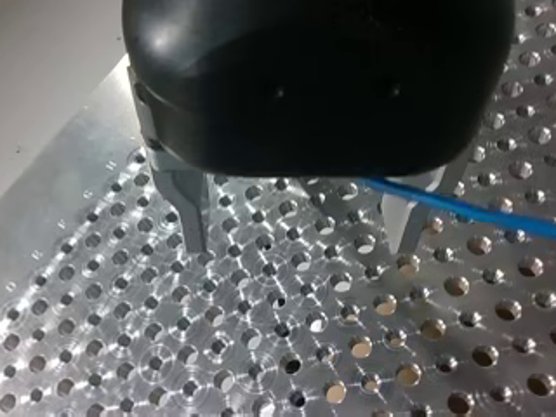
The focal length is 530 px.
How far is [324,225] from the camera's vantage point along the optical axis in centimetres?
24.1

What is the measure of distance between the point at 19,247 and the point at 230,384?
13.9cm

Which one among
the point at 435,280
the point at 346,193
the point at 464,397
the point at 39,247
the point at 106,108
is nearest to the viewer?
the point at 464,397

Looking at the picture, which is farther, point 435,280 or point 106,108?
point 106,108

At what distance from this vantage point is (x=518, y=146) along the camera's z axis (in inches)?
9.29

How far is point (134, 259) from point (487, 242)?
158mm

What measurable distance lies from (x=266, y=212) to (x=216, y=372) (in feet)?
0.250

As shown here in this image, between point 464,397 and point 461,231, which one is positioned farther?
point 461,231

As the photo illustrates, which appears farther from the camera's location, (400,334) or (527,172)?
(527,172)

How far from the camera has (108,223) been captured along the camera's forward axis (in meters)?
0.266

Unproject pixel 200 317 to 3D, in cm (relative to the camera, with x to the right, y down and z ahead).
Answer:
(-3.4, 4.8, 23.0)

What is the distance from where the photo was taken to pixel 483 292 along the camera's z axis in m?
0.209

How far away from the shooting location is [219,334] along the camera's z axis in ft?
0.735

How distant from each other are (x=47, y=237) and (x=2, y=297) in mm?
37

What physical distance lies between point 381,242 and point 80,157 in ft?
0.568

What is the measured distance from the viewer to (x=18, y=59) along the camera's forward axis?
151.7cm

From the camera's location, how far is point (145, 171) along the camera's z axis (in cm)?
27.8

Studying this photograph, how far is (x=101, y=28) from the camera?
149.8cm

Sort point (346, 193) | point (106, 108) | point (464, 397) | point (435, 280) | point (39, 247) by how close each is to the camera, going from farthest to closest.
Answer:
point (106, 108) > point (39, 247) > point (346, 193) > point (435, 280) > point (464, 397)

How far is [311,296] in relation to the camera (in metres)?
0.224

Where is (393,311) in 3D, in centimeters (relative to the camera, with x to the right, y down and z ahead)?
(4.6, 4.2, 21.3)

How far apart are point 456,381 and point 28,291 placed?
20.0 cm

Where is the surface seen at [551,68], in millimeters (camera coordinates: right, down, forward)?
(125, -64, 250)
